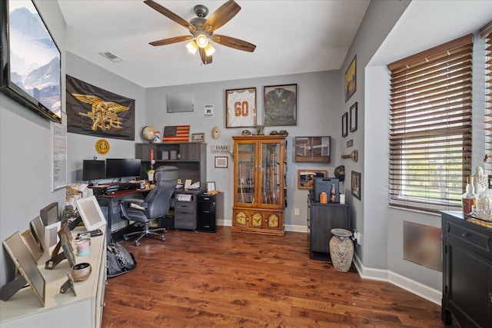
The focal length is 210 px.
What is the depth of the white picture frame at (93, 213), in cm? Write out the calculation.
Opposite edges: (84, 197), (98, 228)
Real span ≈ 30.3 cm
Span in pixels = √((98 - 84)² + (228 - 197)²) = 34 px
Distance = focal length · real span / span in pixels = 210 · 30.3 / 34 = 187.1 cm
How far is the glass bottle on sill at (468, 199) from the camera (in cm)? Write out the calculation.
Opposite edges: (469, 176), (469, 215)
Real span ≈ 26.8 cm
Span in pixels = 215 - 176 = 39 px
Distance = focal length · real span / span in pixels = 210 · 26.8 / 39 = 144.3 cm
